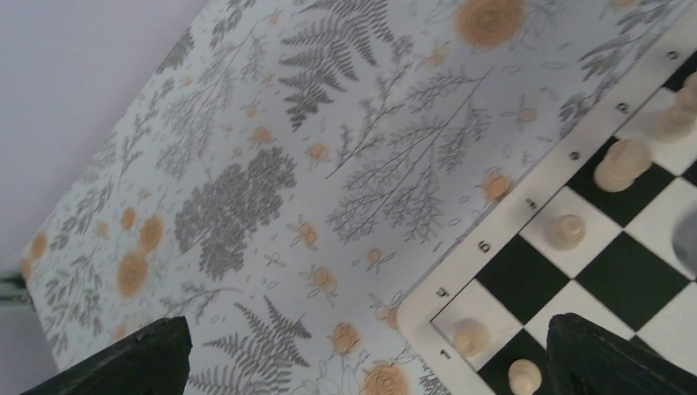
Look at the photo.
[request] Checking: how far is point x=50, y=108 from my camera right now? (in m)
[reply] 0.370 meters from the camera.
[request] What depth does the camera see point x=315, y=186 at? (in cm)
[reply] Roughly 28.7 centimeters.
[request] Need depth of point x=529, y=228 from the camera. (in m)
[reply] Maybe 0.217 meters.
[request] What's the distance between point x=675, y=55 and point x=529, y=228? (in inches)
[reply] Roughly 4.9 inches in a straight line.
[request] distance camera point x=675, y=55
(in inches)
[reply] Maybe 8.0 inches.
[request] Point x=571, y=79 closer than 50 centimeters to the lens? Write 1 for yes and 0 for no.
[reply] 1
